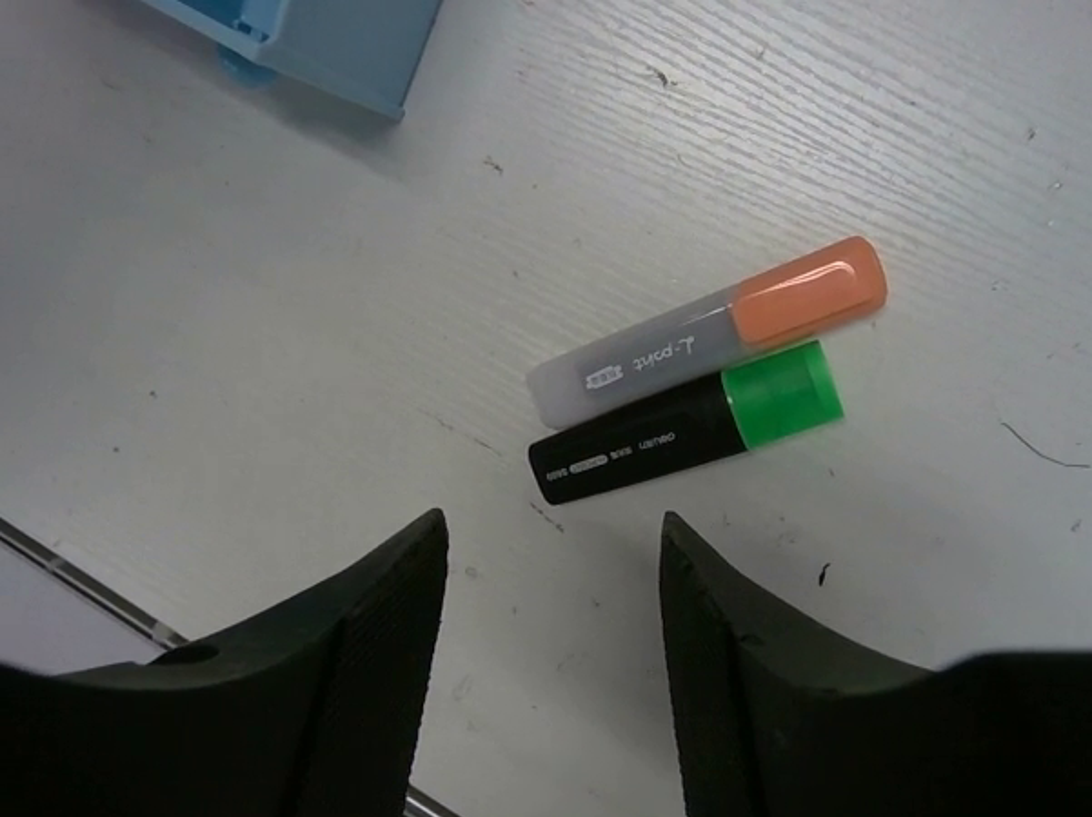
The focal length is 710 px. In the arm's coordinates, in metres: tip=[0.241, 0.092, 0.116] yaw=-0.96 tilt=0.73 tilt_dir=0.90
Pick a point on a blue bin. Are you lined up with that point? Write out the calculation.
Blue bin: pixel (357, 49)
Where the gripper would land if it went straight down: (631, 445)
Gap right in the image ≈ -0.080 m
Gap up in the image ≈ 0.119 m
Image right, in the arm's axes = (cos(yaw), sin(yaw)) = (cos(-0.96), sin(-0.96)) = (0.574, -0.819)
Image up, in the arm's axes = (-sin(yaw), cos(yaw)) = (0.819, 0.574)
Move = gap right × image right + gap up × image up = -0.080 × (0.574, -0.819) + 0.119 × (0.819, 0.574) = (0.052, 0.134) m
Goal = tip + move = (0.241, 0.092) + (0.052, 0.134) = (0.293, 0.226) m
Length of the move = √(0.052² + 0.134²) = 0.144 m
Lined up (within 0.02 m)? 0.144 ≥ 0.02, so no
